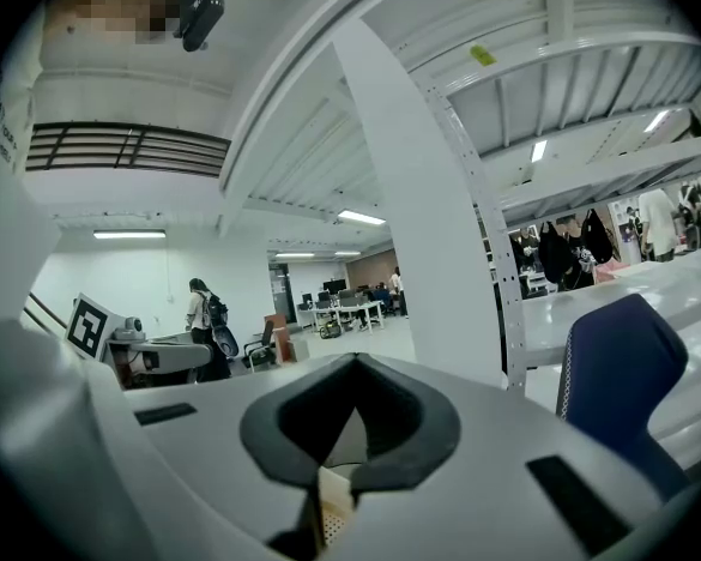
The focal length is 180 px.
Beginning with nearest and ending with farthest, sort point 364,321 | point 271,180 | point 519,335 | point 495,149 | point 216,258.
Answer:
point 519,335 → point 495,149 → point 271,180 → point 216,258 → point 364,321

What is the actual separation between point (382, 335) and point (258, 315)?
2710mm

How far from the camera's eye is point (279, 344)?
3.479m

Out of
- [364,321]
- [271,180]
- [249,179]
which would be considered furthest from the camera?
[364,321]

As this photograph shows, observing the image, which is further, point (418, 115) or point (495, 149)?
point (495, 149)

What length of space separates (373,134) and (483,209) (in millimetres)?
402

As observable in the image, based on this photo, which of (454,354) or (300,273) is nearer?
(454,354)

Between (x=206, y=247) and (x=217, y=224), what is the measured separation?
494mm

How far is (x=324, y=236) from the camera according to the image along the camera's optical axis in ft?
15.927

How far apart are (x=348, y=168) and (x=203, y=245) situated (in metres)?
2.962

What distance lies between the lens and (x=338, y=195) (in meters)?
3.018

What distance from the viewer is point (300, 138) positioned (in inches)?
61.33

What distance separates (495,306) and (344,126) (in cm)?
206.4

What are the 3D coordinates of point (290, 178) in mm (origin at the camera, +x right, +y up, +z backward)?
(-851, 1413, -2231)

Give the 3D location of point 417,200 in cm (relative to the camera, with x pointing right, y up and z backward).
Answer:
(16.8, 19.9, -40.8)

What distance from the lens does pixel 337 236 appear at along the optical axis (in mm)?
4983

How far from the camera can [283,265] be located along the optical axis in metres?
4.826

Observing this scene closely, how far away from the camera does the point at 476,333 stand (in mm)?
347

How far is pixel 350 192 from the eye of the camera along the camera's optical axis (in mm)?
2965

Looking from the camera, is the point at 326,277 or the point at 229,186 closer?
the point at 229,186

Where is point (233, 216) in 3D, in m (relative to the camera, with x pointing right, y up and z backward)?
(-1.858, 0.976, -2.468)

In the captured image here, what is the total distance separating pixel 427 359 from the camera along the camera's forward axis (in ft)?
1.429

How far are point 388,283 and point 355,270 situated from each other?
1094 mm
